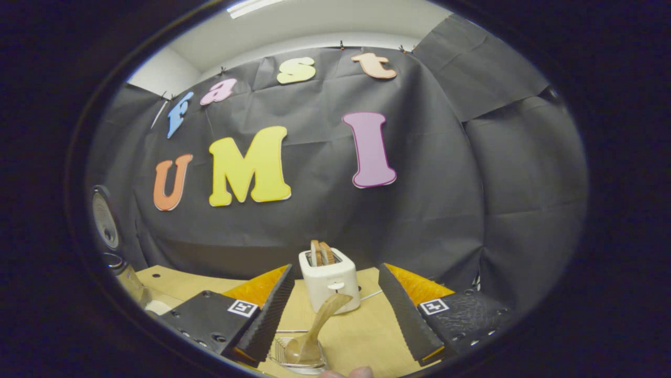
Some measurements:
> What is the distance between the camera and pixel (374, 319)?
12.2 inches
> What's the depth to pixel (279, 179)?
22.1 inches
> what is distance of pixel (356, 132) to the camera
22.1 inches
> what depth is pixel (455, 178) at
21.3 inches
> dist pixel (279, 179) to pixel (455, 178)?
26.0 inches
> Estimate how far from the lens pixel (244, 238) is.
21.7 inches
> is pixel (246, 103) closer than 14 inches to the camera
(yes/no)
No
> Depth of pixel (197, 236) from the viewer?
21.1 inches
